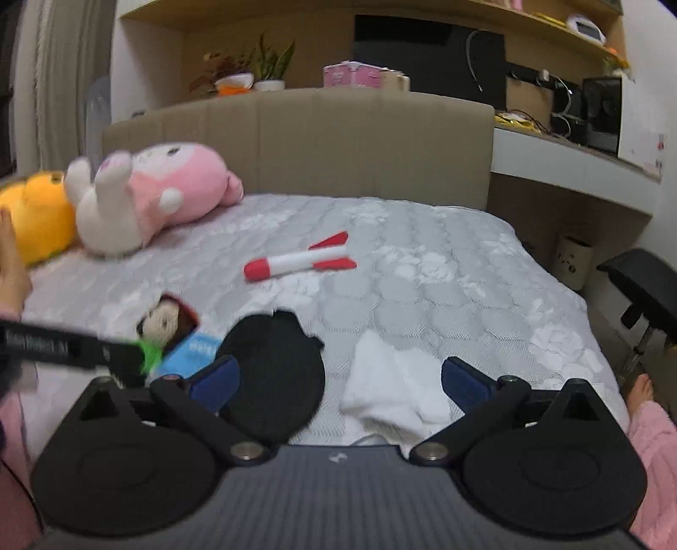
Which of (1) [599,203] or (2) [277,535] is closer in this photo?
(2) [277,535]

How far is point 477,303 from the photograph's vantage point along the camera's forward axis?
422 millimetres

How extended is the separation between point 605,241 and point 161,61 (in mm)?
2461

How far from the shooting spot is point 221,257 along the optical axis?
0.55m

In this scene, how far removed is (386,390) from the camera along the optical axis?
25.9 cm

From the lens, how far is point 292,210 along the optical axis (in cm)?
78.4

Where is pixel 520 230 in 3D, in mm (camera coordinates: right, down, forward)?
(957, -290, 1452)

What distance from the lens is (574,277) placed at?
135.5cm

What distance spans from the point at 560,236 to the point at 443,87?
100.4 cm

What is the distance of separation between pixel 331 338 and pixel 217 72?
127.6 centimetres

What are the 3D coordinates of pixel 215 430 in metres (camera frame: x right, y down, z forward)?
(-0.028, 0.032, 0.062)

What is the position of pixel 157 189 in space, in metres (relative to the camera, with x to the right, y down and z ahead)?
(-0.380, -0.202, 0.563)

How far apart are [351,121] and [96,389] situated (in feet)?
3.05

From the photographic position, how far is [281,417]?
9.60 inches

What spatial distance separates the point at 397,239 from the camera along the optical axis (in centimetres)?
63.2

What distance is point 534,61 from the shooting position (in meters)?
1.03

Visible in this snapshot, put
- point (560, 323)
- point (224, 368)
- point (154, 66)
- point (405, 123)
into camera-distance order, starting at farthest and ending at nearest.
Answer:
point (154, 66) → point (405, 123) → point (560, 323) → point (224, 368)

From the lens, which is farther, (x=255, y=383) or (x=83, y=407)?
(x=255, y=383)

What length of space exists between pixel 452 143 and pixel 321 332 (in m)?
0.75

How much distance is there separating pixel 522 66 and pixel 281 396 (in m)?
1.71

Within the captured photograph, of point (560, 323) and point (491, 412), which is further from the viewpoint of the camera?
point (560, 323)

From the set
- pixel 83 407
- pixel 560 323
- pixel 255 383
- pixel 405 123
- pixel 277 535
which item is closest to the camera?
pixel 277 535

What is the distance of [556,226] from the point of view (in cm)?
140.3
